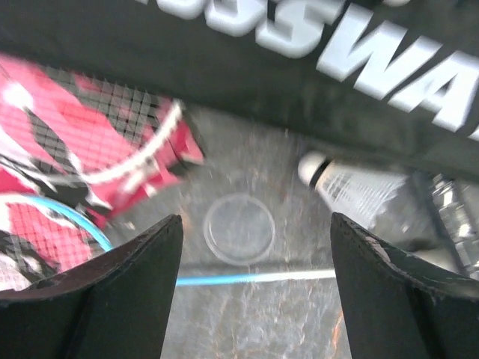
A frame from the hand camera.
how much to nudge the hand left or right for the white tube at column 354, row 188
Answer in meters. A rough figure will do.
0.08 metres to the right

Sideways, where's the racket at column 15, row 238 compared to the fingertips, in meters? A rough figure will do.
0.23 metres to the left

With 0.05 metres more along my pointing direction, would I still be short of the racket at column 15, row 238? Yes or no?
yes

